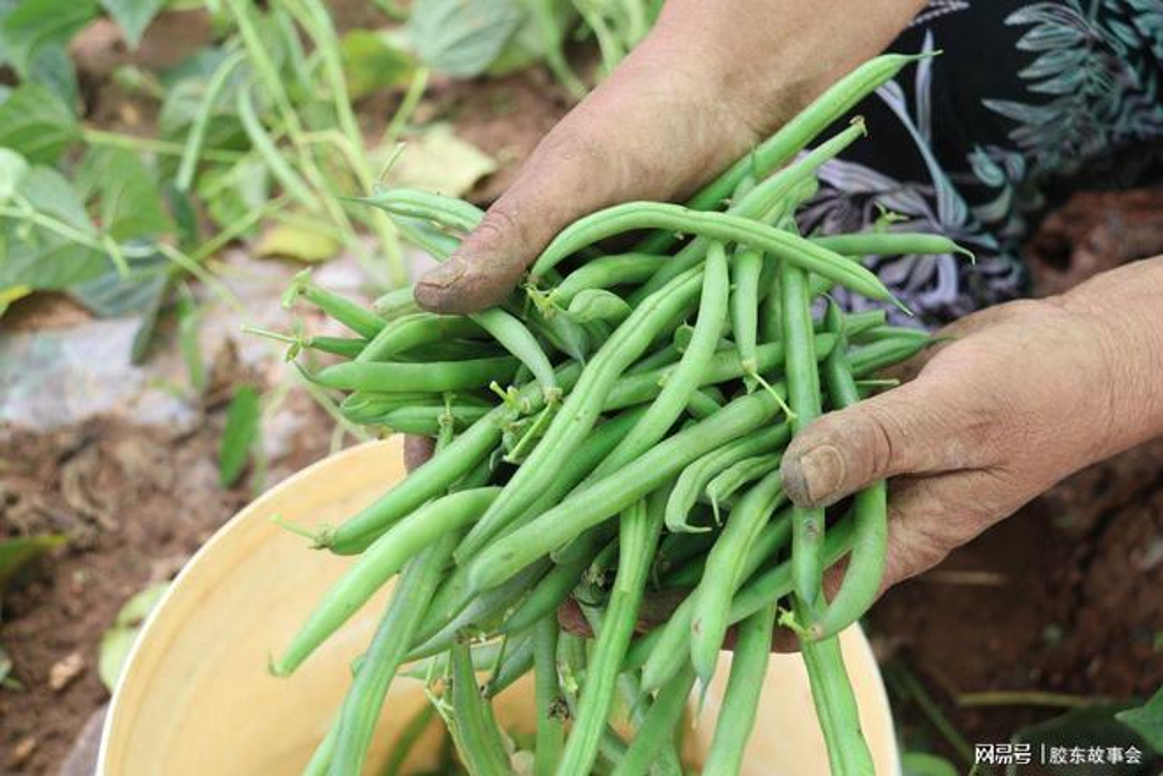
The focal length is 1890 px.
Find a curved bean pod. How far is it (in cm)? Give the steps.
Pixel: (711, 231)
Edges: (566, 228), (887, 288)
Apparent span = sqrt((887 - 566)**2 + (288 - 228)**2) = 327 px
Real span ~ 10.3 cm
Distance from the camera = focal length * real span / apparent span = 1890 * 10.3 / 327 = 59.5 cm
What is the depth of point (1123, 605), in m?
0.83
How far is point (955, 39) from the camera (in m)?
0.73
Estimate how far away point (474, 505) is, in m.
0.55
